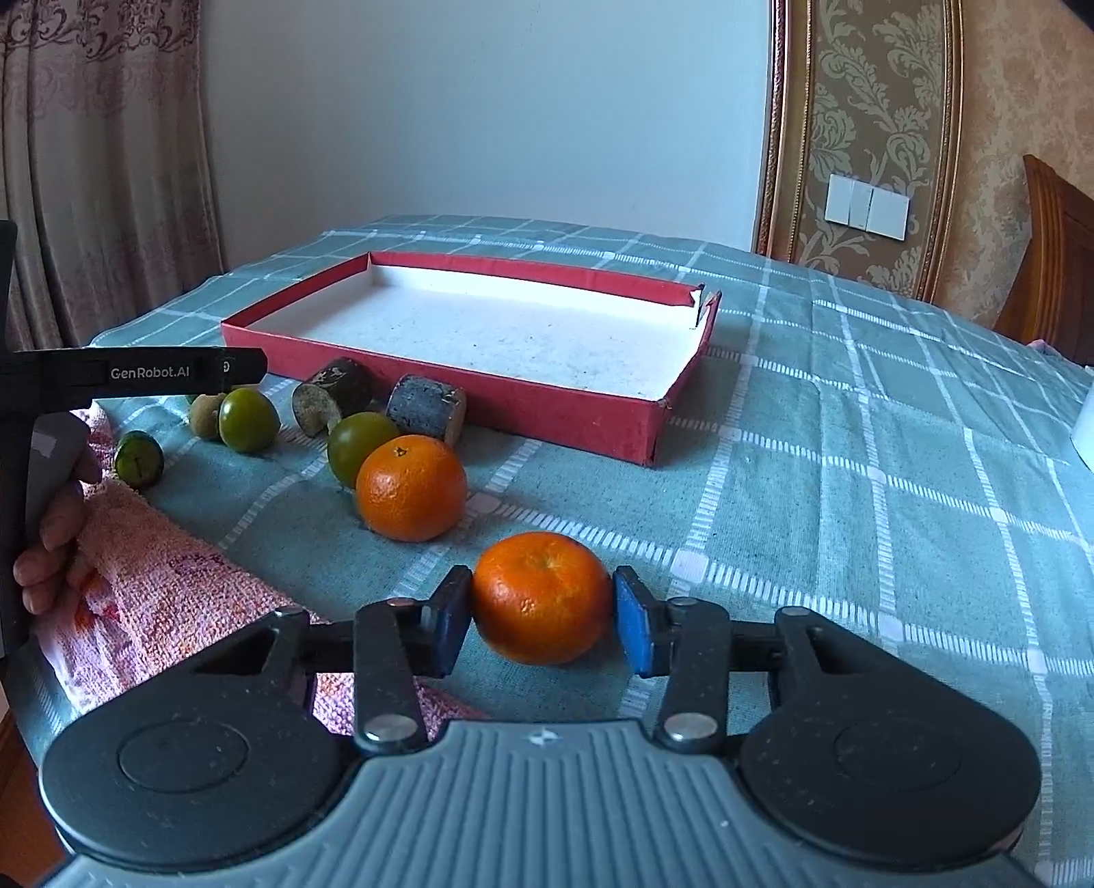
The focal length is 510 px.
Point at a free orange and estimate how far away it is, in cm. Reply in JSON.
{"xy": [541, 593], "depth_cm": 13.9}
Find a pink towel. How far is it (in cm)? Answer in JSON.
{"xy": [165, 593], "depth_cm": 14.8}
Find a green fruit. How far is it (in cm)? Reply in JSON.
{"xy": [359, 433], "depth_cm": 21.4}
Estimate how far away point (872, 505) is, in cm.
22.0
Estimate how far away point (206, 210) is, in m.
0.952
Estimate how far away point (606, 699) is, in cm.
14.7
